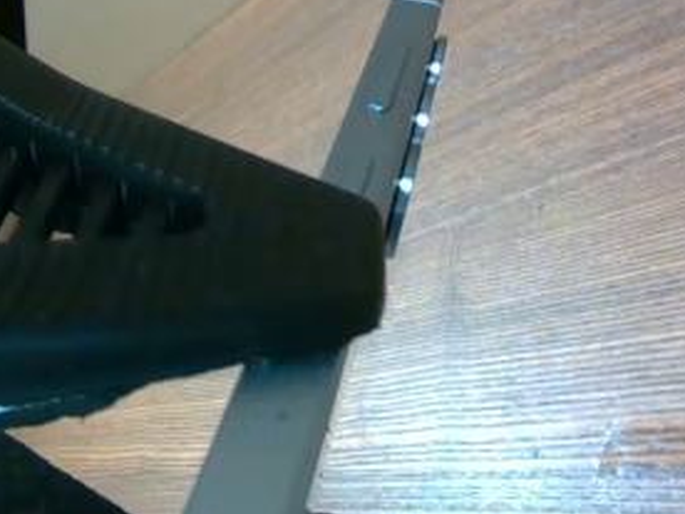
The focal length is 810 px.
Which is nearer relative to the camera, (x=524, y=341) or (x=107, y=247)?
(x=107, y=247)

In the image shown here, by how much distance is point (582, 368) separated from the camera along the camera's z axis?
0.27 meters

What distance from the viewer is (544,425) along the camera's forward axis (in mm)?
272

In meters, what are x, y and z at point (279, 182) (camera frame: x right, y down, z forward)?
(-0.006, -0.006, 0.069)

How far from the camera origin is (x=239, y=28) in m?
0.62

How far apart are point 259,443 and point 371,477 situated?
261 millimetres

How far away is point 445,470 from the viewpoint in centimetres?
29.0

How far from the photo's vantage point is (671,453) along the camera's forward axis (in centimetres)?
24.1

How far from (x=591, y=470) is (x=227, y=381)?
20.4 cm

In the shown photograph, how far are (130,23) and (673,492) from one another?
1.919ft

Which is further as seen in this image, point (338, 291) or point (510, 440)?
point (510, 440)

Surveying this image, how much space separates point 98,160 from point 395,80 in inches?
1.97

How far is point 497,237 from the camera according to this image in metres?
0.33

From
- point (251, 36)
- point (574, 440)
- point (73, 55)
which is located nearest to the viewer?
point (574, 440)

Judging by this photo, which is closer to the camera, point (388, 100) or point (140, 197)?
point (140, 197)

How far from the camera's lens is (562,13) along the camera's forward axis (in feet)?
1.18

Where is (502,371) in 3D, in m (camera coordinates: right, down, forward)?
(0.053, 0.039, 0.294)

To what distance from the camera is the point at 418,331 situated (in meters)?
0.33

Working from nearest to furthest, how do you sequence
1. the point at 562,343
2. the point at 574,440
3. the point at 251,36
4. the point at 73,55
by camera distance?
the point at 574,440 → the point at 562,343 → the point at 251,36 → the point at 73,55

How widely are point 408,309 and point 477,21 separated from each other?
15.1 cm

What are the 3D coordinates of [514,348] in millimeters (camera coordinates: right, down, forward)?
(57, 31, 294)

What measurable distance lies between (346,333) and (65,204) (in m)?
0.03

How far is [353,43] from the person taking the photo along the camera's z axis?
1.580 ft
